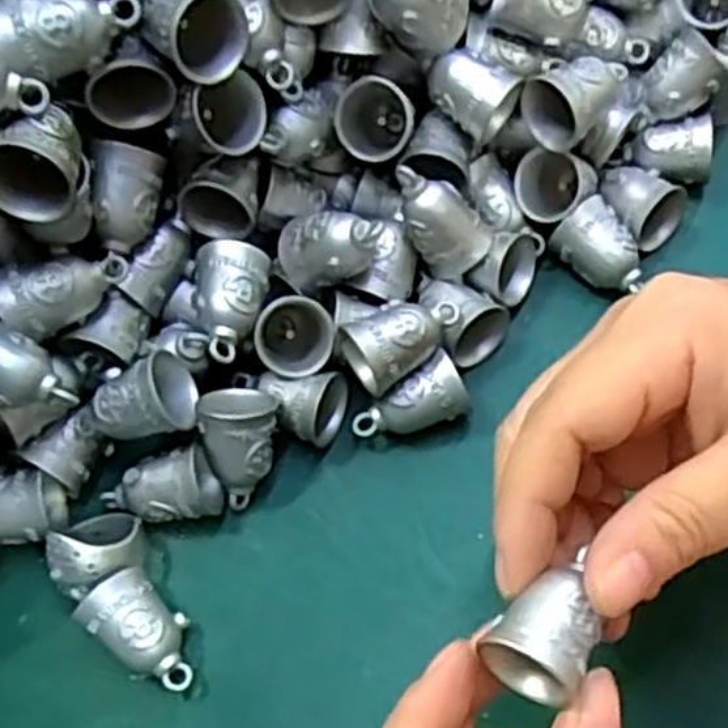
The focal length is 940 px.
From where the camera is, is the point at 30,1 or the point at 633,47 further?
the point at 633,47

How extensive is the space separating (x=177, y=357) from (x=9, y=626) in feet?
0.326

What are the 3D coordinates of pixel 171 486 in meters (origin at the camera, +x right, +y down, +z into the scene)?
(-0.059, 0.038, 0.294)

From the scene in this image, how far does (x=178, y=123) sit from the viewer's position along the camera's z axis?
298 millimetres

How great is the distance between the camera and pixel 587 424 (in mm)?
209

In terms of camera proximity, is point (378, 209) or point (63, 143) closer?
point (63, 143)

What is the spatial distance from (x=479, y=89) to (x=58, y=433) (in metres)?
0.172

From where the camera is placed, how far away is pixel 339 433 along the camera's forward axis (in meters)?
0.316

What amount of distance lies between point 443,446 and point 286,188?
10.0 centimetres

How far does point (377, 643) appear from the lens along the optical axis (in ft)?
0.933

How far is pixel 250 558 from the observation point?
11.87 inches

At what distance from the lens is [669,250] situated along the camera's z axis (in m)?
0.339

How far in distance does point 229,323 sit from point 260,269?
0.072 ft

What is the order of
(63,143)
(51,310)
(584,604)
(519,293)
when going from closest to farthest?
(584,604), (63,143), (51,310), (519,293)

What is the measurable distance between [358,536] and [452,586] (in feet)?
0.113

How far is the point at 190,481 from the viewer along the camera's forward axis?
0.294 meters

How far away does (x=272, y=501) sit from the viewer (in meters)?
0.311

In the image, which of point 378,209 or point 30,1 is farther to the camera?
point 378,209

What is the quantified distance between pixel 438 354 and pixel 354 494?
5.3 centimetres

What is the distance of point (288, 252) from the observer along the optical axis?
12.34 inches

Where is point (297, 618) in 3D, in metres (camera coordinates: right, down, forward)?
(-0.021, 0.080, 0.290)

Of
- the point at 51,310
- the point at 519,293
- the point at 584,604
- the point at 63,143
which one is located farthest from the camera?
the point at 519,293

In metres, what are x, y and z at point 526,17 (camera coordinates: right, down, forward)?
(0.053, -0.110, 0.313)
